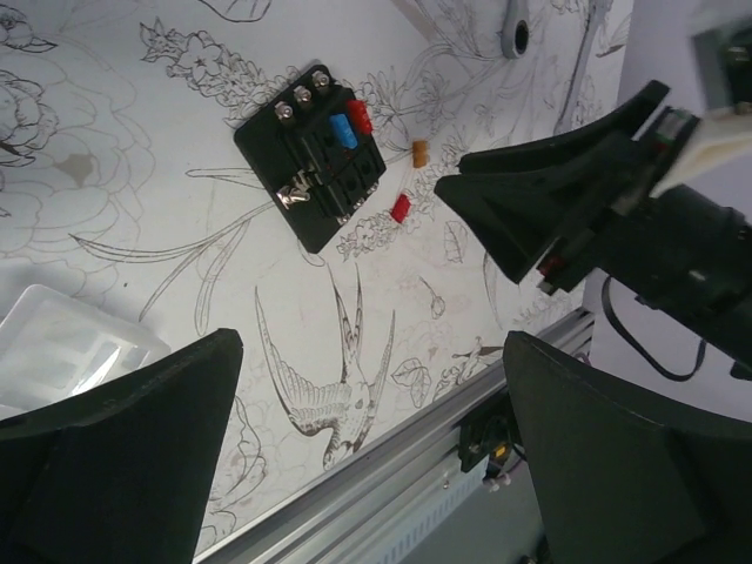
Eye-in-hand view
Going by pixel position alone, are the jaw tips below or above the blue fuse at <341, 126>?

Below

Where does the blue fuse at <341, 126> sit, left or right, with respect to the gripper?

Left

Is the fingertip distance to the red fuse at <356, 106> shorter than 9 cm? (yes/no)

No

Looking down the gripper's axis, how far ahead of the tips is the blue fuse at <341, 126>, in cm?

13.5 cm

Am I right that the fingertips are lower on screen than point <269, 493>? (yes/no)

No

